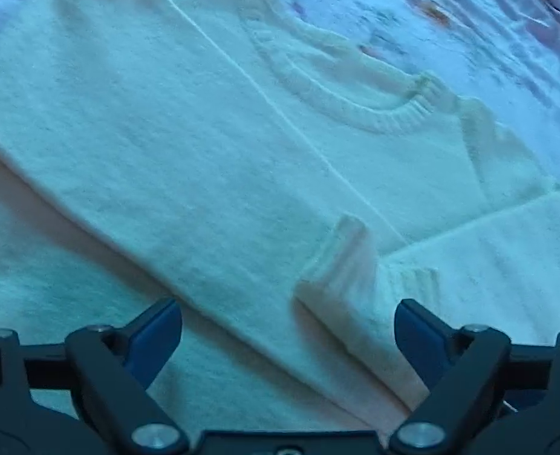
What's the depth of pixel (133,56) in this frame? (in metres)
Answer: It's about 0.207 metres away.
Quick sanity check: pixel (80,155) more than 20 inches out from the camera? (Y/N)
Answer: N
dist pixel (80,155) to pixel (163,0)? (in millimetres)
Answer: About 113 millimetres, straight-line.
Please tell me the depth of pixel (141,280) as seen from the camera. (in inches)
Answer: Estimated at 6.8 inches.
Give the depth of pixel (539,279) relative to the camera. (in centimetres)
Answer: Pixel (539,279) sits about 30.4 centimetres away.
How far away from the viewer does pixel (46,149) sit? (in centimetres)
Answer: I'd estimate 16.7 centimetres.
